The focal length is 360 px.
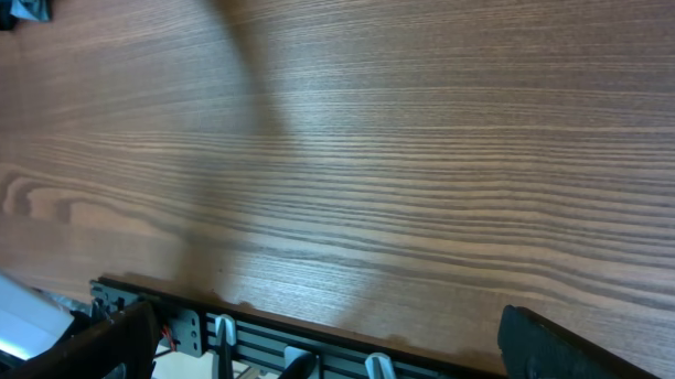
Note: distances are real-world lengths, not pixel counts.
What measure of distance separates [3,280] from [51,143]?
34.0cm

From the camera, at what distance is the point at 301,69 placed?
376 millimetres

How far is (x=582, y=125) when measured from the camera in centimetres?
28.2

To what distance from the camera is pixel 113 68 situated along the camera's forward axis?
49.5 cm

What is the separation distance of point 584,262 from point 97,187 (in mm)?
634

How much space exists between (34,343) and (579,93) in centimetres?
54.2

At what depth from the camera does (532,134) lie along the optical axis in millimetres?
297

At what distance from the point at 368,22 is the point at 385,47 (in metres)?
0.030

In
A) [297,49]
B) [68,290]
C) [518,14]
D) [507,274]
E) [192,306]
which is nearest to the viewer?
[518,14]

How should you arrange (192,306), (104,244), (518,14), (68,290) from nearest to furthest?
(518,14), (192,306), (104,244), (68,290)

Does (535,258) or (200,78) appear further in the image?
(200,78)

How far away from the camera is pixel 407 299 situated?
0.365 m

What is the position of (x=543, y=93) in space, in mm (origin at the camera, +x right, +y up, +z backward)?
(167, 78, -290)

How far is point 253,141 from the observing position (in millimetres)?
414

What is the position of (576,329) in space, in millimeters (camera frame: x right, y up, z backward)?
(205, -121, -305)

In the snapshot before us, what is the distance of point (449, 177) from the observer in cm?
33.0

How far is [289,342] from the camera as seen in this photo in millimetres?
415

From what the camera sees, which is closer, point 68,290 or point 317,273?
point 317,273

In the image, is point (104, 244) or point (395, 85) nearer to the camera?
point (395, 85)

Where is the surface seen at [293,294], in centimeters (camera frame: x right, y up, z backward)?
(-5.2, -12.5, -42.4)

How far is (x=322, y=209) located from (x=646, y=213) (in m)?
0.279

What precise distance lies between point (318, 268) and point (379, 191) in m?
0.117

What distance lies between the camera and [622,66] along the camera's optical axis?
26.6 centimetres
